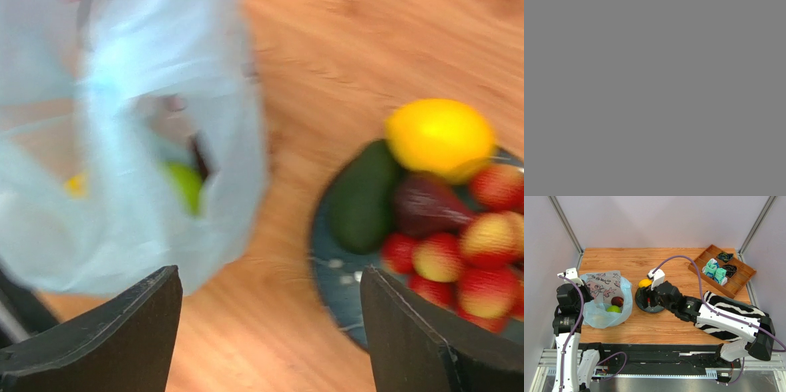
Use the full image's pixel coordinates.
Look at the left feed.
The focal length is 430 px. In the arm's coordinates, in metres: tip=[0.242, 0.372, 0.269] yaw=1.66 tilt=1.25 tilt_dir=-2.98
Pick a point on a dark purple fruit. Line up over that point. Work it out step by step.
Dark purple fruit: pixel (431, 204)
Going straight down, the gripper lands at: (332, 346)
Offset right in the picture ≈ 0.085 m
Offset up in the picture ≈ 0.092 m
Picture right, in the arm's axes = (cos(yaw), sin(yaw)) = (cos(1.66), sin(1.66)) = (-0.089, 0.996)
Picture up, in the arm's axes = (-sin(yaw), cos(yaw)) = (-0.996, -0.089)
Move = offset right × picture right + offset up × picture up = 0.085 × (-0.089, 0.996) + 0.092 × (-0.996, -0.089) = (-0.099, 0.076) m
Goal = tip + move = (0.242, 0.372) + (-0.099, 0.076) = (0.143, 0.448) m
Length of the move = √((-0.099)² + 0.076²) = 0.125 m
Lined up already (within 0.02 m)? 0.125 ≥ 0.02, so no
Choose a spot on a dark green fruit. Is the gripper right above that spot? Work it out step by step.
Dark green fruit: pixel (361, 196)
Going straight down, the gripper lands at: (332, 346)
Offset right in the picture ≈ 0.035 m
Offset up in the picture ≈ 0.111 m
Picture right, in the arm's axes = (cos(yaw), sin(yaw)) = (cos(1.66), sin(1.66)) = (-0.089, 0.996)
Picture up, in the arm's axes = (-sin(yaw), cos(yaw)) = (-0.996, -0.089)
Move = offset right × picture right + offset up × picture up = 0.035 × (-0.089, 0.996) + 0.111 × (-0.996, -0.089) = (-0.114, 0.025) m
Goal = tip + move = (0.242, 0.372) + (-0.114, 0.025) = (0.128, 0.397) m
Length of the move = √((-0.114)² + 0.025²) = 0.117 m
Lined up (within 0.02 m)? 0.117 ≥ 0.02, so no
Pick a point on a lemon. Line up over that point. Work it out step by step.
Lemon: pixel (439, 137)
Going straight down, the gripper lands at: (332, 346)
Offset right in the picture ≈ 0.097 m
Offset up in the picture ≈ 0.147 m
Picture right, in the arm's axes = (cos(yaw), sin(yaw)) = (cos(1.66), sin(1.66)) = (-0.089, 0.996)
Picture up, in the arm's axes = (-sin(yaw), cos(yaw)) = (-0.996, -0.089)
Move = offset right × picture right + offset up × picture up = 0.097 × (-0.089, 0.996) + 0.147 × (-0.996, -0.089) = (-0.155, 0.084) m
Goal = tip + move = (0.242, 0.372) + (-0.155, 0.084) = (0.087, 0.456) m
Length of the move = √((-0.155)² + 0.084²) = 0.176 m
Lined up already (within 0.02 m)? 0.176 ≥ 0.02, so no
